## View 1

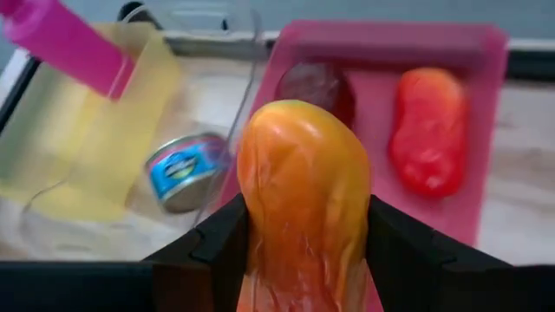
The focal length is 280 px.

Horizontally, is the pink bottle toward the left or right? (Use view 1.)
left

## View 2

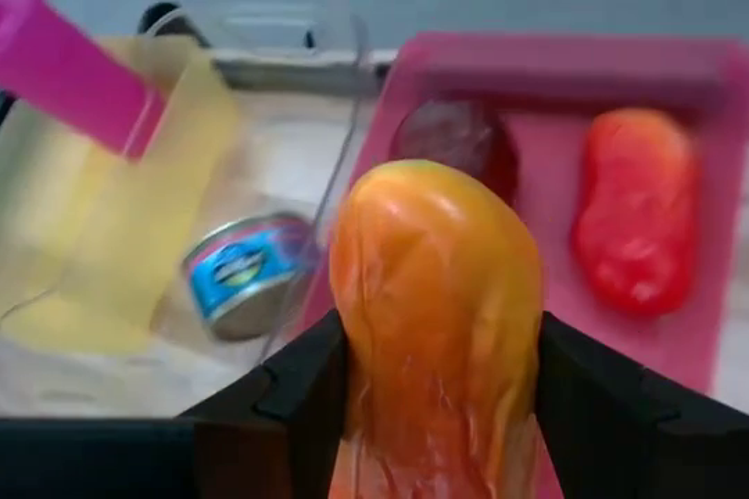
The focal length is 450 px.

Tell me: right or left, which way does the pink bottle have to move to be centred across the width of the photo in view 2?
right

